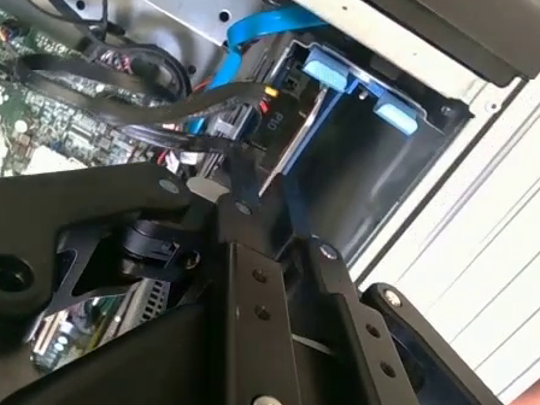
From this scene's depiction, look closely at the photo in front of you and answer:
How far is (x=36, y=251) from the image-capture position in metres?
0.074

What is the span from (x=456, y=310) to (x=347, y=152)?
20.7cm

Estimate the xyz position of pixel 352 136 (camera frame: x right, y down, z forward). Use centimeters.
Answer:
(4.8, -3.9, 28.4)

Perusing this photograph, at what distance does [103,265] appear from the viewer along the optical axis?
10.1 cm

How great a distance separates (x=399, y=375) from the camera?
8.6 centimetres

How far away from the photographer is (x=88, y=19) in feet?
0.963

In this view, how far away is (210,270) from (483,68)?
0.118m

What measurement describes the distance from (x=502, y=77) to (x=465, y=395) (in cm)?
11.1

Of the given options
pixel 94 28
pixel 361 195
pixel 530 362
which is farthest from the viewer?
pixel 530 362

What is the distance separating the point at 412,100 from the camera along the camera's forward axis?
0.181 m

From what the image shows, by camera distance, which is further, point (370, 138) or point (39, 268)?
point (370, 138)

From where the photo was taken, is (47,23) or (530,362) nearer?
(47,23)

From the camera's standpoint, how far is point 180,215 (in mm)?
108

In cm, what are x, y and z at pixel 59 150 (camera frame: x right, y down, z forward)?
(-15.0, -3.7, 33.1)

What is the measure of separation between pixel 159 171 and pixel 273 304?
46 mm

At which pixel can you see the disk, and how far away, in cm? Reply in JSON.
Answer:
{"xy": [339, 78], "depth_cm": 17.2}

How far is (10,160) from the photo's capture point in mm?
334

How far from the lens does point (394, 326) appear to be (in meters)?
0.112

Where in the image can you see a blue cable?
(247, 30)
